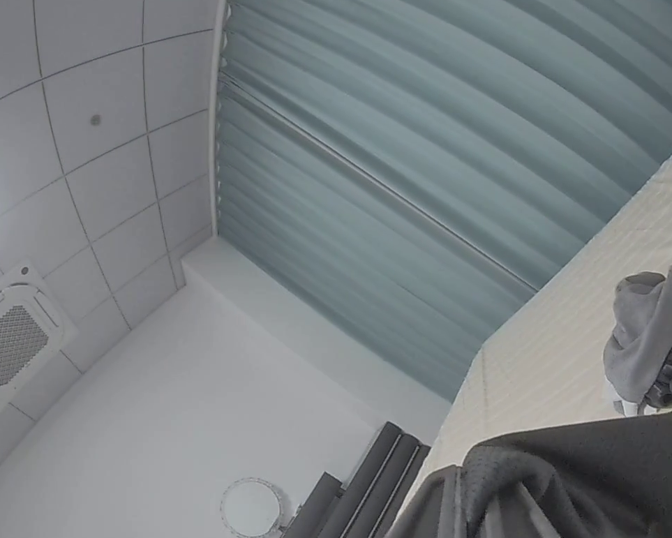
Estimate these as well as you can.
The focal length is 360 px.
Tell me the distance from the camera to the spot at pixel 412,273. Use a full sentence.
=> The estimated depth of the spot at pixel 412,273 from the camera is 2.41 meters.
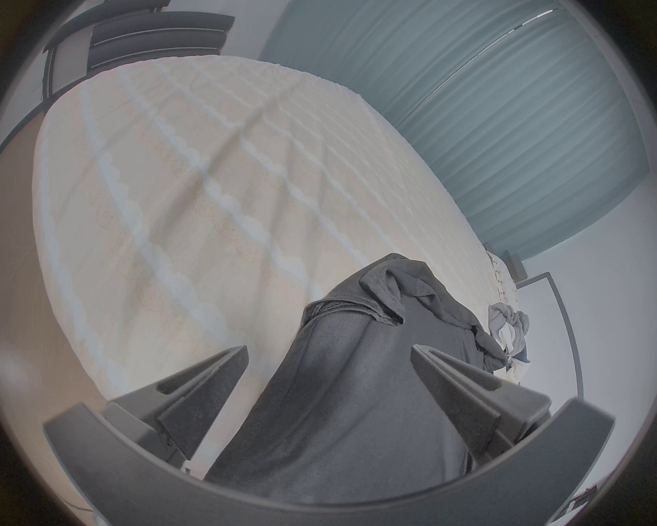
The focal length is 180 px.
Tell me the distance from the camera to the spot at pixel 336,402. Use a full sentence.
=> The estimated depth of the spot at pixel 336,402 from the camera is 0.12 meters.
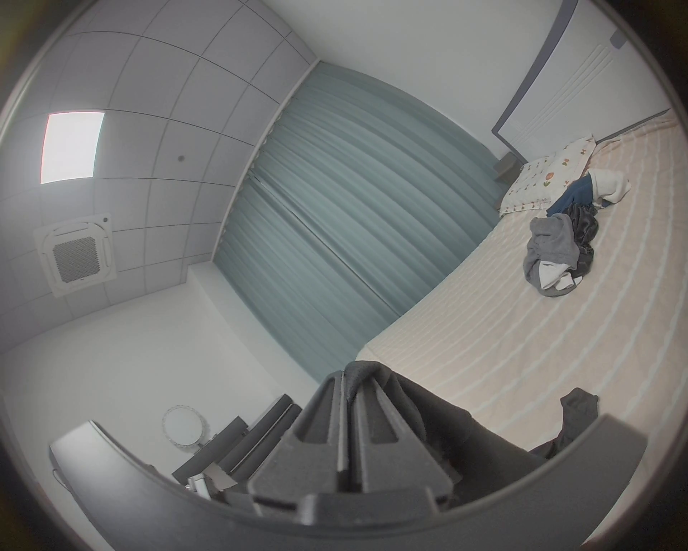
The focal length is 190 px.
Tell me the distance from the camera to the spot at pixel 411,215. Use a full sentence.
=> The estimated depth of the spot at pixel 411,215 from the camera is 1.55 meters.
